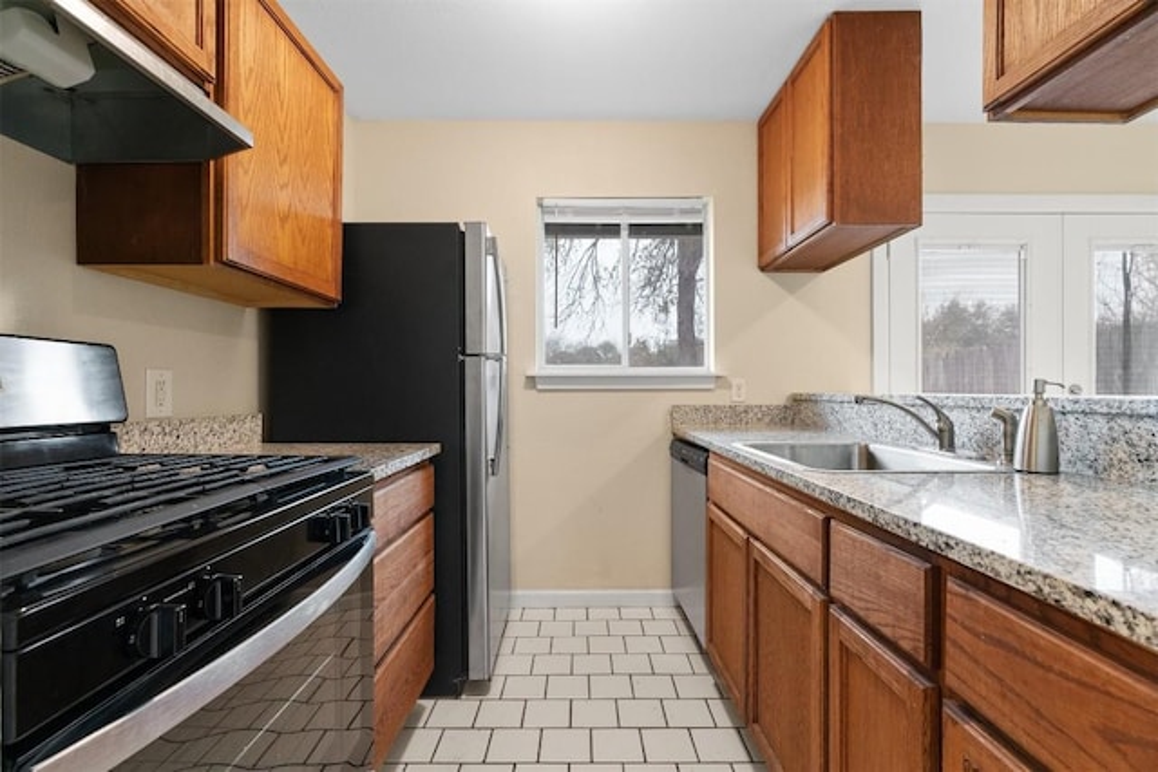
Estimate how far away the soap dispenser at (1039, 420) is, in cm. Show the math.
Endpoints: (1041, 378), (1036, 474)
True size ≈ 20.3 cm
Size in the image = √((1041 - 1036)² + (474 - 378)²) = 96 px
Focal length ≈ 660 px
Distance from the camera = focal length · true size / size in the image = 660 · 20.3 / 96 = 139.6 cm
